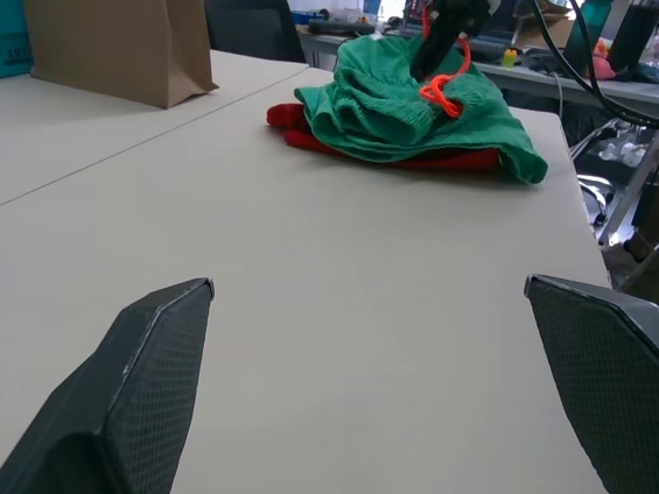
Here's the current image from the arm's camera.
depth difference (the red t-shirt located at (x=415, y=162) farther than pixel (x=195, y=259)) ... 163 mm.
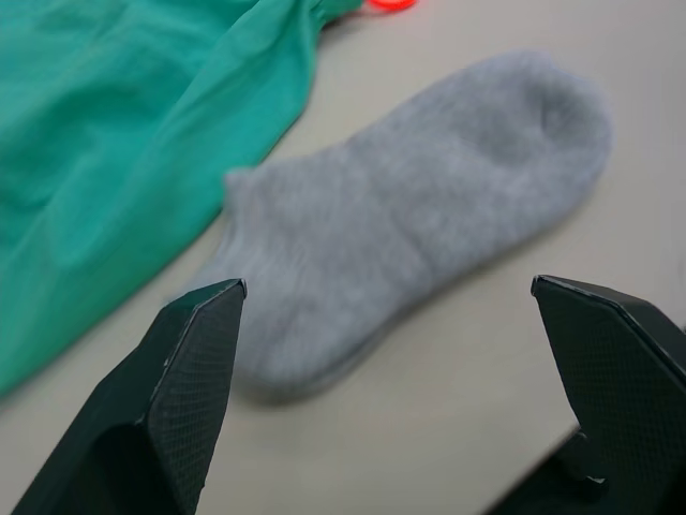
depth difference (pixel (x=250, y=141) farther than the sock located at (x=417, y=235)) ... 54 mm.
